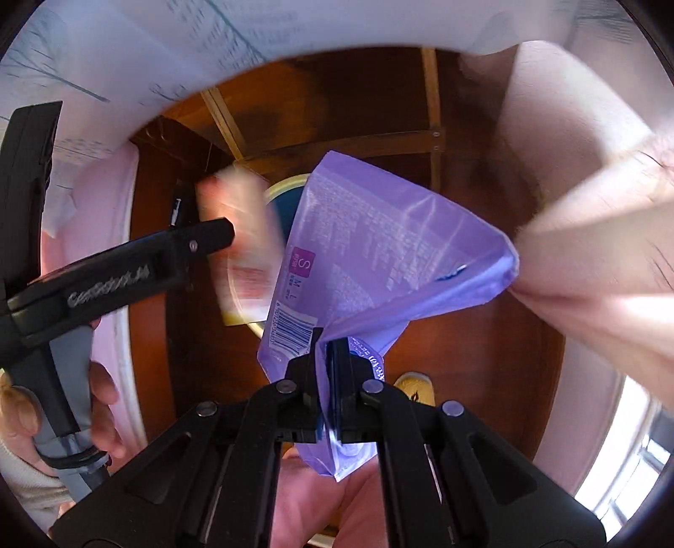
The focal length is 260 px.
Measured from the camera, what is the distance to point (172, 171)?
1.679ft

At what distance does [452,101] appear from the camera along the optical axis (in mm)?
545

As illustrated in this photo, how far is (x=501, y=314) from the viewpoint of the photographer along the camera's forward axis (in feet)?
1.59

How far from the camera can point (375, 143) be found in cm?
38.8

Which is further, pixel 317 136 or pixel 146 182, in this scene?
pixel 317 136

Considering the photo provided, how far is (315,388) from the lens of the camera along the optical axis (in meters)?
0.08

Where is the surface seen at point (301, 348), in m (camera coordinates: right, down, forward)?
(-0.014, 0.041, 0.125)

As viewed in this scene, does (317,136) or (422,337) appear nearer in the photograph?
(422,337)

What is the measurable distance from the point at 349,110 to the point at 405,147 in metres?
0.34

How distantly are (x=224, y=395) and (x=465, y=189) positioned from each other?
2.762 ft

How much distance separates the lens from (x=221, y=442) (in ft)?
0.19

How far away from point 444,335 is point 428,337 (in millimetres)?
37

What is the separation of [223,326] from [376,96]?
0.77 m

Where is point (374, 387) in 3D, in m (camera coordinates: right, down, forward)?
(0.014, 0.038, 0.075)

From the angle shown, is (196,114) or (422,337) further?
(196,114)

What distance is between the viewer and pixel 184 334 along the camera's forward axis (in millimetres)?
698

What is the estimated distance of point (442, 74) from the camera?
0.56m
